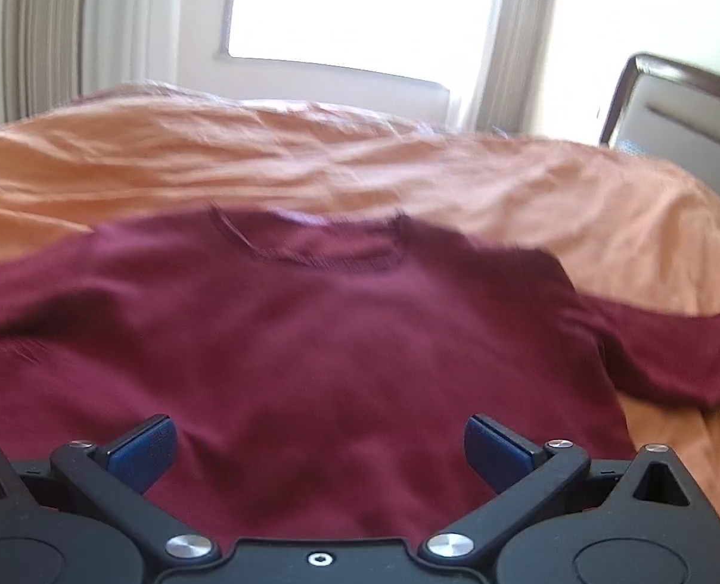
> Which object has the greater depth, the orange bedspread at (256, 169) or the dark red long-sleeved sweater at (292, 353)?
orange bedspread
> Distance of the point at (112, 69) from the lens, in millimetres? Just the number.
2066
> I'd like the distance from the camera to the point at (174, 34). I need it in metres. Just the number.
2.051
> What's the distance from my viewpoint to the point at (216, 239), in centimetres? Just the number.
32.0
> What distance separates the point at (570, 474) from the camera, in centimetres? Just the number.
8.2
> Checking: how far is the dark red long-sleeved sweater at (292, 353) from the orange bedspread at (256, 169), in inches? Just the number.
11.9
